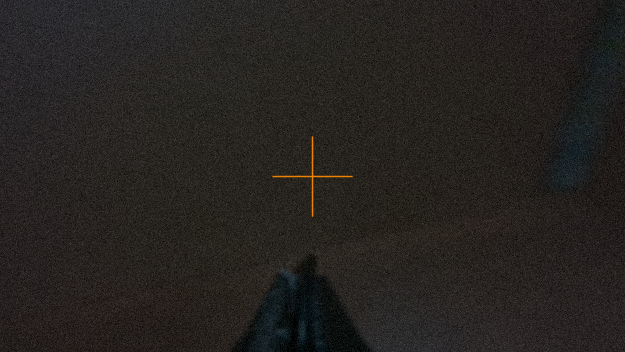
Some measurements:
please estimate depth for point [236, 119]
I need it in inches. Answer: 23.2 in.
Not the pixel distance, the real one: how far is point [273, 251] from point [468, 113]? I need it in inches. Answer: 21.7 in.
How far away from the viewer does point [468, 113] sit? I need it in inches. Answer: 25.3 in.
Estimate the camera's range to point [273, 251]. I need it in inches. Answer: 31.9 in.
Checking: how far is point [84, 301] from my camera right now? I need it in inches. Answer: 32.8 in.
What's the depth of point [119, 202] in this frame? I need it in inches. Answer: 26.2 in.
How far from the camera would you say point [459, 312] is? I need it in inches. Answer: 23.9 in.
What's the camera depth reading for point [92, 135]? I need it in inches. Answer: 22.5 in.
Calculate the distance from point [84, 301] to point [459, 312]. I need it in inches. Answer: 36.2 in.
